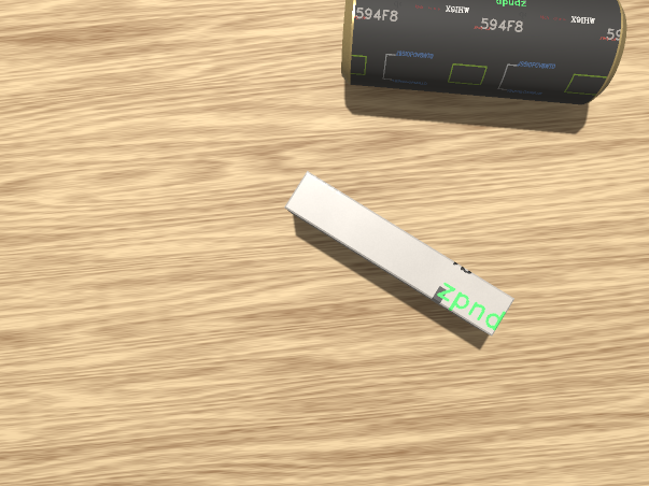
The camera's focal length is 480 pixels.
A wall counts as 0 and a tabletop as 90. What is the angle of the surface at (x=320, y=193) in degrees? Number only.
90
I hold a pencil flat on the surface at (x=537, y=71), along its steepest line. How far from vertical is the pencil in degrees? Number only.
40
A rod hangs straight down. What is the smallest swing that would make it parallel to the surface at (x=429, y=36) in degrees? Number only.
66
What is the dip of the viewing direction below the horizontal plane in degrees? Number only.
86
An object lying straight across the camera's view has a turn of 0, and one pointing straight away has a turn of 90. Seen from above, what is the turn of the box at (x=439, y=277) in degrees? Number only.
32
